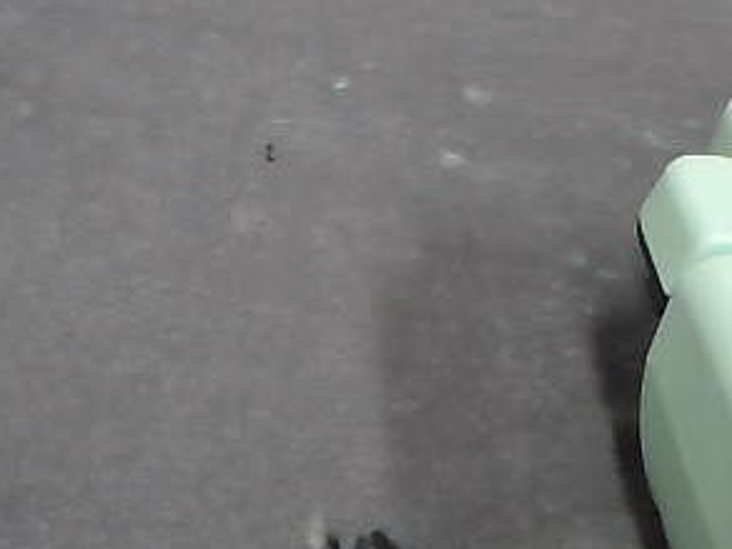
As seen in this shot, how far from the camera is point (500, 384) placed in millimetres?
343

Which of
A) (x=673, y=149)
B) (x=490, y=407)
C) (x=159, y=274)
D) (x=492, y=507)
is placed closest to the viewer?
(x=492, y=507)

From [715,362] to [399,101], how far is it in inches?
11.38

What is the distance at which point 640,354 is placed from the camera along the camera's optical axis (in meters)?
0.37

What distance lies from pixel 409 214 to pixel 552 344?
88 millimetres

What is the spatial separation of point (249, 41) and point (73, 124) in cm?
12.5

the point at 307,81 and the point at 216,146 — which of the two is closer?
the point at 216,146

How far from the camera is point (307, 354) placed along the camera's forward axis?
0.34 metres

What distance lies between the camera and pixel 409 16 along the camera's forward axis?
0.61 metres

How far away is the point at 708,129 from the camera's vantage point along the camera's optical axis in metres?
0.53

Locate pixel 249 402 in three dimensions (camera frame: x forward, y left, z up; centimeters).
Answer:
(32.3, 3.3, -3.7)

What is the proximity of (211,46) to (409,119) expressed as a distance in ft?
0.36

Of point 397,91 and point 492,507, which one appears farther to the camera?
point 397,91

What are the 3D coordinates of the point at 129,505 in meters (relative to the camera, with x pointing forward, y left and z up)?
(0.284, 0.060, -0.058)

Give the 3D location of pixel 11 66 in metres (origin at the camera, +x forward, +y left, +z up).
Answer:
(0.498, 0.155, 0.091)

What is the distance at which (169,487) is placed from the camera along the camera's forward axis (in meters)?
0.29

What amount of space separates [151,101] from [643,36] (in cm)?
28.4

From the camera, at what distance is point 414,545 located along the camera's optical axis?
0.930ft

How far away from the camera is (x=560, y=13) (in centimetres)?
63.7

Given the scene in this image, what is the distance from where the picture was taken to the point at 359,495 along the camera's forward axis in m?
0.30

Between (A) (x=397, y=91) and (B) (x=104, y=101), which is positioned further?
(A) (x=397, y=91)

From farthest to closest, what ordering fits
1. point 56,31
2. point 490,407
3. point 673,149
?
1. point 56,31
2. point 673,149
3. point 490,407

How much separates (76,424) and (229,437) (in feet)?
0.14
